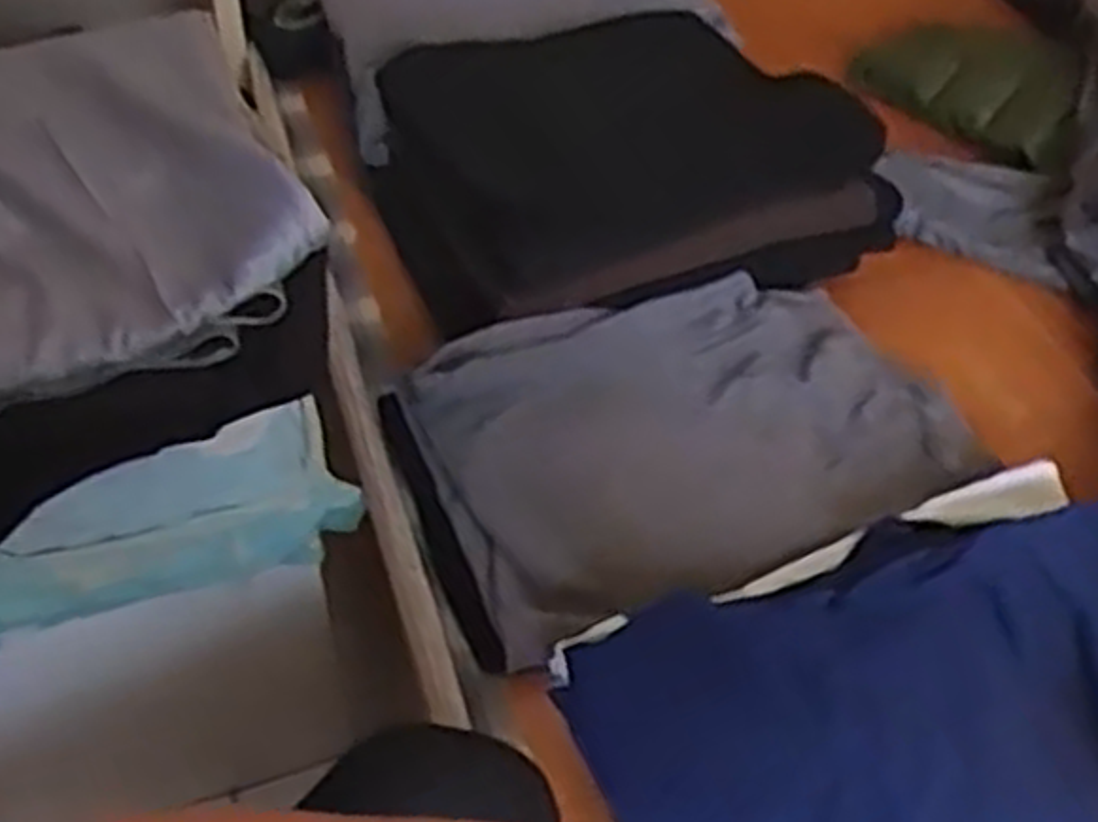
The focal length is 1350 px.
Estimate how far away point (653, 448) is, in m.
0.911
